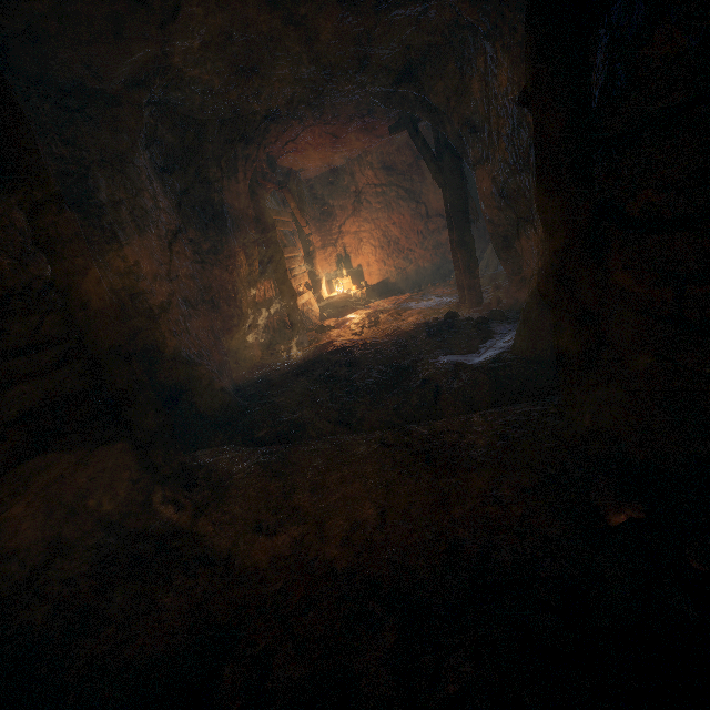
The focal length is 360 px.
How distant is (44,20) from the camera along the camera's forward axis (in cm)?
322

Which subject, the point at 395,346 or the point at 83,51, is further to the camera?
the point at 395,346

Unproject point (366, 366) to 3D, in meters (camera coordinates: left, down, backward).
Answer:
(-0.19, 0.19, -5.81)

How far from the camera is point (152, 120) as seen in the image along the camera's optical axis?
5.16m

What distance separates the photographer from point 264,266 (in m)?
9.27

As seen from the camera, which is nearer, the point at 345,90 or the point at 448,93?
the point at 448,93

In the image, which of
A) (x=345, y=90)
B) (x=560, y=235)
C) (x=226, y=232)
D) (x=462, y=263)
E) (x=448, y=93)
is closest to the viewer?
(x=560, y=235)

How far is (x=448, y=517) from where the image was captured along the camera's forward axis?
2.50 meters

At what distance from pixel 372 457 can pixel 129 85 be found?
5288 mm

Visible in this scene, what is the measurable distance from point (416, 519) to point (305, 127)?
816 cm

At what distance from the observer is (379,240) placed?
40.7 ft

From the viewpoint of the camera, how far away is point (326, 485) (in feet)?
10.4

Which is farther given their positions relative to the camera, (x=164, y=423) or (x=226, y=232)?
(x=226, y=232)

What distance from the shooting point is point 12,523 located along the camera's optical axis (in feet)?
9.21

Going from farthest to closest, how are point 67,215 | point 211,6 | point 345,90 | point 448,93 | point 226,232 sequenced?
1. point 226,232
2. point 345,90
3. point 448,93
4. point 211,6
5. point 67,215

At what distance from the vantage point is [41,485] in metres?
2.74

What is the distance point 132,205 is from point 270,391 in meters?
3.27

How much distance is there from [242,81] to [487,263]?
9978 mm

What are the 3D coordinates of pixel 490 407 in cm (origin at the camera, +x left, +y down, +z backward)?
(-149, 58, -388)

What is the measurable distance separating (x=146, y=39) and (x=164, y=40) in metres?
0.18

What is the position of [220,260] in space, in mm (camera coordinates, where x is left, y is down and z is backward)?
(2625, -1847, -6914)

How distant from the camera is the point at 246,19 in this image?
390cm

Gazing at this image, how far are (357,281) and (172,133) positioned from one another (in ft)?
27.1
